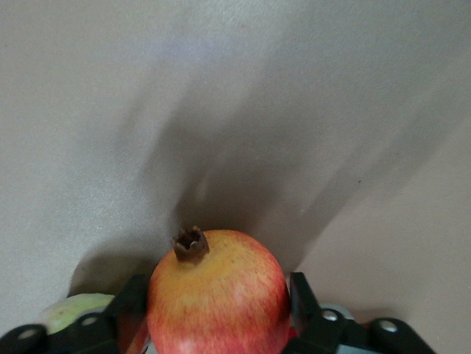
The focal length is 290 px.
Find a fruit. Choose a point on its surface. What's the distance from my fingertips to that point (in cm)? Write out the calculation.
Where the fingertips would meet: at (218, 282), depth ≈ 16.4 cm
Fruit: at (218, 298), depth ≈ 12.2 cm
Ahead = object depth - fingertip depth = 12.2 - 16.4 = -4.2 cm
Right of the fingertips ≈ 0.3 cm
Down from the fingertips ≈ -0.8 cm
Total distance = sqrt(ahead^2 + right^2 + down^2) = sqrt((-4.2)^2 + 0.3^2 + (-0.8)^2) = 4.3 cm
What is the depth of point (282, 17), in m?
0.133
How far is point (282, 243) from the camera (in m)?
0.176
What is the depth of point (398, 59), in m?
0.142
